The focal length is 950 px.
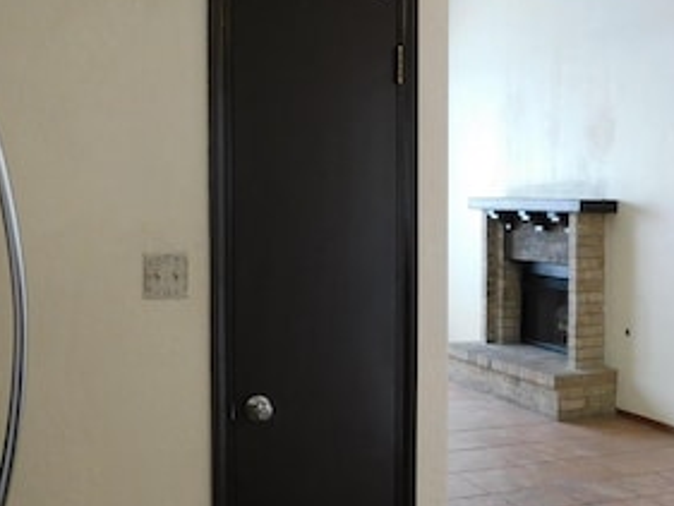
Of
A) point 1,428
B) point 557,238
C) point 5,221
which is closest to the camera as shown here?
point 5,221

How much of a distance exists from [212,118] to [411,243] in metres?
0.65

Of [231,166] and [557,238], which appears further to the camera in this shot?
[557,238]

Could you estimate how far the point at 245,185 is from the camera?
98.0 inches

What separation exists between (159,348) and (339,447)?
0.57 meters

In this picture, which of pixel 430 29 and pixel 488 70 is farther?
pixel 488 70

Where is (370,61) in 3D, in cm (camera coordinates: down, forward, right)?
(-52, 258, 9)

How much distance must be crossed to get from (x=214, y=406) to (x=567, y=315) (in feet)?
16.3

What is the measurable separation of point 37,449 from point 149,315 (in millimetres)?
420

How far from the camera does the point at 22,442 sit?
7.72 feet

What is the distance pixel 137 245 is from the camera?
7.92 ft

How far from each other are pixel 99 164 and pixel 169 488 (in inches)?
33.4

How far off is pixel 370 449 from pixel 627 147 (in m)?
4.32

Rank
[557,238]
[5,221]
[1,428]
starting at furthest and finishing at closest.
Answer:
[557,238], [1,428], [5,221]

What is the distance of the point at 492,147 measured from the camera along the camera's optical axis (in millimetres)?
7966

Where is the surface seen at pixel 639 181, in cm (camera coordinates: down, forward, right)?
(-48, 625, 202)

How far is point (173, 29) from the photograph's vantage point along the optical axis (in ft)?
7.89

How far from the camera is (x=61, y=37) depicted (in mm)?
2317

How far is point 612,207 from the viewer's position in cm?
644

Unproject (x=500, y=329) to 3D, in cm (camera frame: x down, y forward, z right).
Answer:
(62, 760, 132)

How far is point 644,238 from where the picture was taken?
622 cm

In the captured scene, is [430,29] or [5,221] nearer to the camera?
[5,221]

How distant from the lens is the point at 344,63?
101 inches
